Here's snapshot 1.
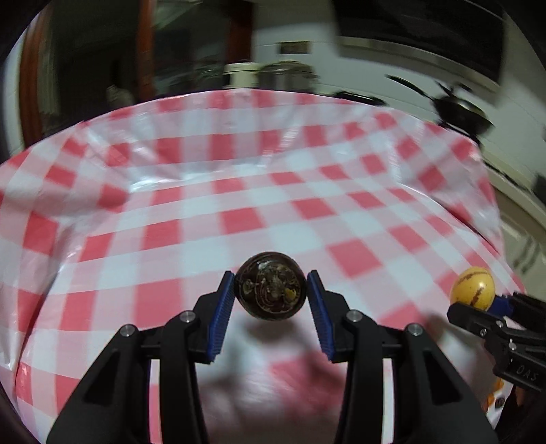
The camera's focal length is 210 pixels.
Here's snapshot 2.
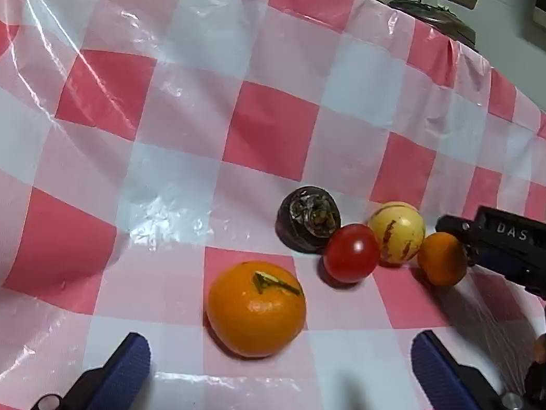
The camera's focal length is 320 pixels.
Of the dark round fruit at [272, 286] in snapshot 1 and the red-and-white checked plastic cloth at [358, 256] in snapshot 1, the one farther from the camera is the red-and-white checked plastic cloth.
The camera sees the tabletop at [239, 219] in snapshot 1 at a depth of 11.3 inches.
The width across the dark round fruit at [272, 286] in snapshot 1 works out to 1.5 inches.
